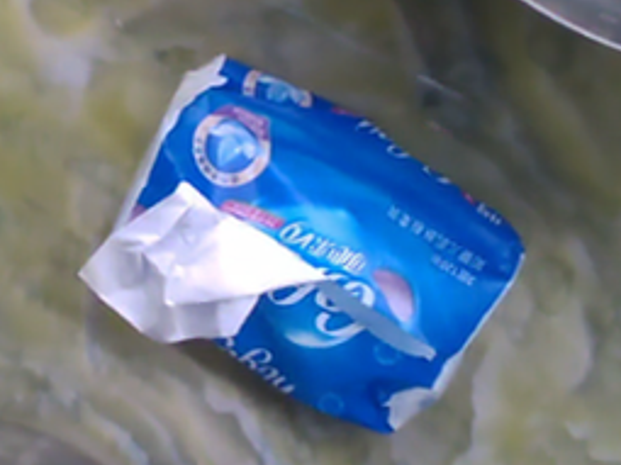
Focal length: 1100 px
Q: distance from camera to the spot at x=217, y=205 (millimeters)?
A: Roughly 418 mm
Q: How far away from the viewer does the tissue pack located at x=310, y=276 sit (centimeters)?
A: Roughly 41.7 cm
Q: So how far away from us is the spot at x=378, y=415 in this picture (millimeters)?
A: Roughly 440 mm
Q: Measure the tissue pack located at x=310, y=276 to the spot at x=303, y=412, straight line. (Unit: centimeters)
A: Roughly 9.7 cm
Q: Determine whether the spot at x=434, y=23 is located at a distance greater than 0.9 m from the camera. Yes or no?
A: No
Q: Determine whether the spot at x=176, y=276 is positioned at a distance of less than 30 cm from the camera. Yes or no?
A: No
